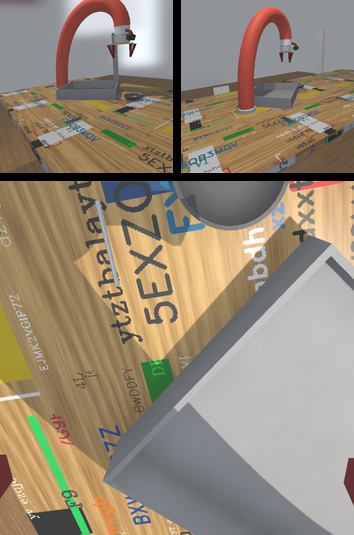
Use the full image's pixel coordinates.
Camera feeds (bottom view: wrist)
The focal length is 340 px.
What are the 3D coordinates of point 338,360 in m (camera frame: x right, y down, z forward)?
(0.141, 0.002, 0.285)

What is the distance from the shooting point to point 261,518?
1.225 ft

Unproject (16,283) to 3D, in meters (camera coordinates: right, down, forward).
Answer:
(-0.127, -0.060, 0.288)

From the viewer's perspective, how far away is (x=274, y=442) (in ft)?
1.077

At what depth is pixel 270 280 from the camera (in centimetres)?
25.5

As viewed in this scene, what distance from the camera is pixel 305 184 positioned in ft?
0.770

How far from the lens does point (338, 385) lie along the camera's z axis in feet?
0.969

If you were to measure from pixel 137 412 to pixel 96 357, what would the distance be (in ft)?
0.214

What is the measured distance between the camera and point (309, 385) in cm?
29.8

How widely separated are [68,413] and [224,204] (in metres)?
0.234

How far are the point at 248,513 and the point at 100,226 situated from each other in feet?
1.059

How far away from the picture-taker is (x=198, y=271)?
26.9cm

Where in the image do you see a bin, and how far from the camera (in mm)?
(317,418), 312 mm

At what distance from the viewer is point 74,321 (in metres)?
0.297
